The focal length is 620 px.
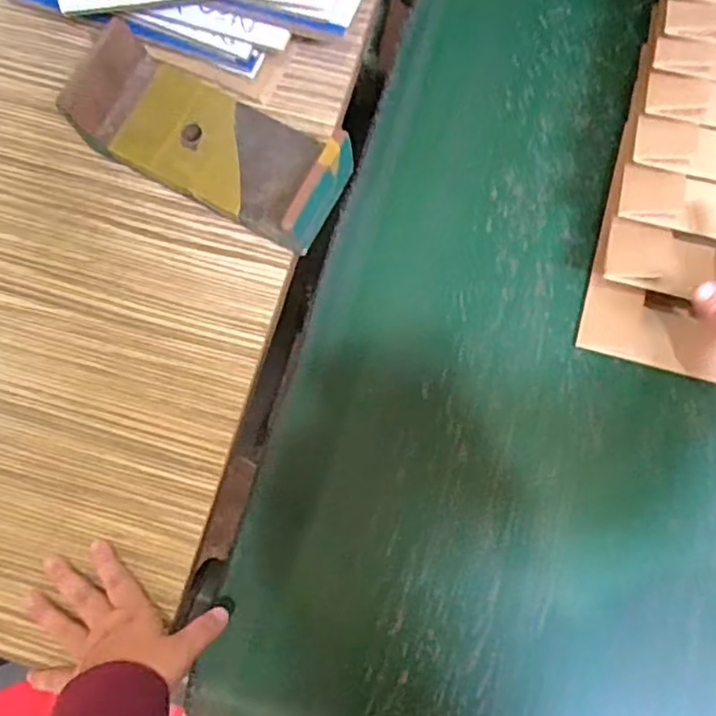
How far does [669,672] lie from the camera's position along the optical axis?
496mm

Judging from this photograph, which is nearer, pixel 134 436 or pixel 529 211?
pixel 134 436

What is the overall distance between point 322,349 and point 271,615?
0.236m

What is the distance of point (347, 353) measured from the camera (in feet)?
1.870

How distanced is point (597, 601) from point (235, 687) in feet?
1.029

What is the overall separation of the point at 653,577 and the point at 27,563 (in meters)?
0.521

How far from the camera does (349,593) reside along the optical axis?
527 millimetres

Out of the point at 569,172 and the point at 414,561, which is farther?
the point at 569,172

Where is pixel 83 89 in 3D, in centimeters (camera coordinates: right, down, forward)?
(-23.4, -22.8, 53.2)

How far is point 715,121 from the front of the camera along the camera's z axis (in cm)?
52.9

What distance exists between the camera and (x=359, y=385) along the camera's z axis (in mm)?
563

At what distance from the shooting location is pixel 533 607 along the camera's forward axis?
20.43 inches

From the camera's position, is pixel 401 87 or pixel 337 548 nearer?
pixel 337 548

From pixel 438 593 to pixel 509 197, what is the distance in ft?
1.247

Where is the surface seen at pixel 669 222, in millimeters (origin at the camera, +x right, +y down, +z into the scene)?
(266, -116, 523)

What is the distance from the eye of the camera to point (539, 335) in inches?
22.71

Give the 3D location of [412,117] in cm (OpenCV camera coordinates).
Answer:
(5.6, -24.8, 63.8)

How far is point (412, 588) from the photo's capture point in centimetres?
52.5

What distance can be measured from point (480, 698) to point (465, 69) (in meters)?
0.600

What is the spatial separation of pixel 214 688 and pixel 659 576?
388 millimetres

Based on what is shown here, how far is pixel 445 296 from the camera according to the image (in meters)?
0.592
